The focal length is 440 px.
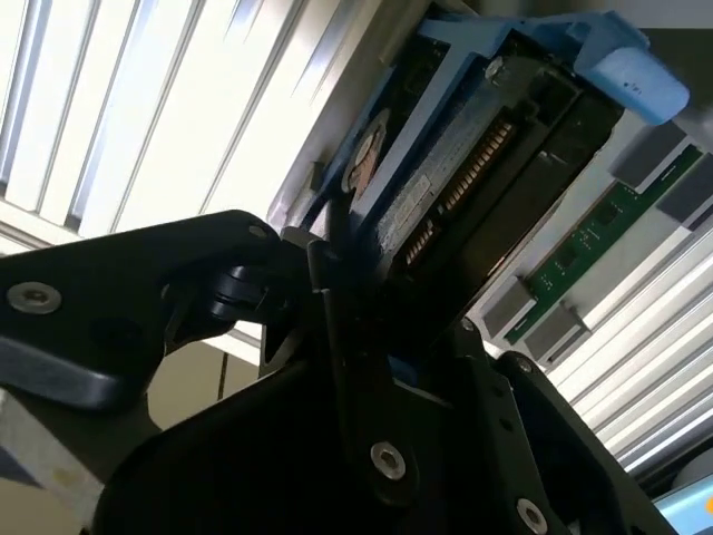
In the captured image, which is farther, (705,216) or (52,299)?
(705,216)

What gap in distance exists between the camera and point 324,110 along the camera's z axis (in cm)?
21.7

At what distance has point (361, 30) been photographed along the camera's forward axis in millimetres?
202

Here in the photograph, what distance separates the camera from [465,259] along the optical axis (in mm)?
105

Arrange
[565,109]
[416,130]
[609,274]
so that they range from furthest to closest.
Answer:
1. [609,274]
2. [416,130]
3. [565,109]

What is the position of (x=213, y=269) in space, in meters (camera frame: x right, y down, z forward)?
(-0.031, 0.001, 0.097)

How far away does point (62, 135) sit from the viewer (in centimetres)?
22.9

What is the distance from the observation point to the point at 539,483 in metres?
0.08

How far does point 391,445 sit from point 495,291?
211mm

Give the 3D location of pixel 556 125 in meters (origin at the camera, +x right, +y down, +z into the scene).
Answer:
(0.042, -0.029, 0.091)

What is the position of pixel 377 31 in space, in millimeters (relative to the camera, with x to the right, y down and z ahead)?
(10, -107, 201)

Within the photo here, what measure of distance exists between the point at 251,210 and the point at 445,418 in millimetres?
186

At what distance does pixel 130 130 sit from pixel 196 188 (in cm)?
4.3

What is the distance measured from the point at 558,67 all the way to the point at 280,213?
17.4 centimetres

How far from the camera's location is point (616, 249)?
25.3 centimetres

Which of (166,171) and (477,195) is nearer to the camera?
(477,195)

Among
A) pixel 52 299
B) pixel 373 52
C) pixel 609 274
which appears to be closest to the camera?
pixel 52 299

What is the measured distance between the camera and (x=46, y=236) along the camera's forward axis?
259 millimetres

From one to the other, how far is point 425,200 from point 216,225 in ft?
0.17

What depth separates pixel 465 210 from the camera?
103mm

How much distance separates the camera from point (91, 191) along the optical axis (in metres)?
0.24

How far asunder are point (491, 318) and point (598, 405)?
0.14 metres

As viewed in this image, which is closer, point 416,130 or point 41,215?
point 416,130
